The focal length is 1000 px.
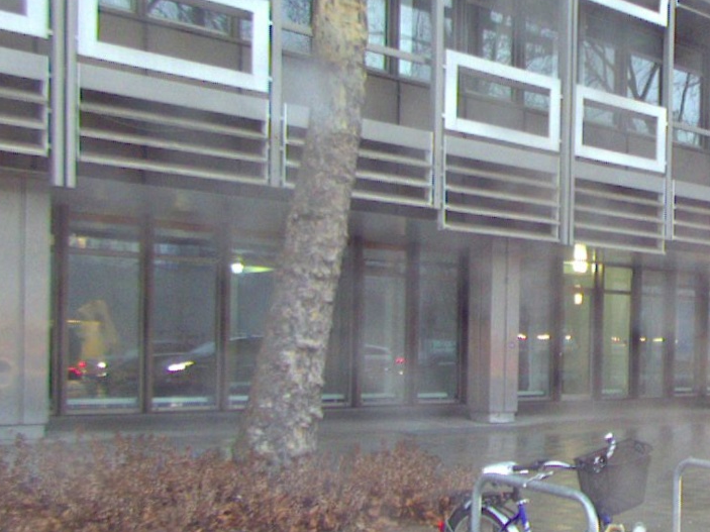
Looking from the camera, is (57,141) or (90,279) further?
(90,279)

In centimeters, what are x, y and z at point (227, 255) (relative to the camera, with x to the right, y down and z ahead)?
(-199, -13, 1727)

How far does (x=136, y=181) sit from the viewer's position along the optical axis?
537 inches

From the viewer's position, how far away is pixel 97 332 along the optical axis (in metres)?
34.0

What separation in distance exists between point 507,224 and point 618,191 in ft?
8.04

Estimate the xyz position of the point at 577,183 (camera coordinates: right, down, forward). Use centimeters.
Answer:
(359, -132, 1610)

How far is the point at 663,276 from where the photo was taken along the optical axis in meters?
23.5

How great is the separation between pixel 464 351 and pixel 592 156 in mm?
4682

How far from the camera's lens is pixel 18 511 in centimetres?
653

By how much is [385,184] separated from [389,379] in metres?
5.44

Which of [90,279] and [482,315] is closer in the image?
[482,315]

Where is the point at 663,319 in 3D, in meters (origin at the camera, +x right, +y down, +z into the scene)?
(7.39, 1.19, 23.35)

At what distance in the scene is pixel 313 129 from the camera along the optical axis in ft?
29.6

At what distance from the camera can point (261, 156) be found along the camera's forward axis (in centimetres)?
1305

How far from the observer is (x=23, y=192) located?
1317cm

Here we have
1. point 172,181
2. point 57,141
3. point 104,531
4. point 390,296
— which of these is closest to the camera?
point 104,531

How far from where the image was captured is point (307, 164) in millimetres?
8976

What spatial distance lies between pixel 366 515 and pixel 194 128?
7341 millimetres

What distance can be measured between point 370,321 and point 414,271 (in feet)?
12.5

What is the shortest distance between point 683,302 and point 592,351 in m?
7.02

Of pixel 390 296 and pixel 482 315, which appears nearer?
pixel 482 315

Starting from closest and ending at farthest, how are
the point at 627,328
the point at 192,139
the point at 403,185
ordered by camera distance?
the point at 192,139 → the point at 403,185 → the point at 627,328

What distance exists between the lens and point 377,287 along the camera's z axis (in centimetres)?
2001
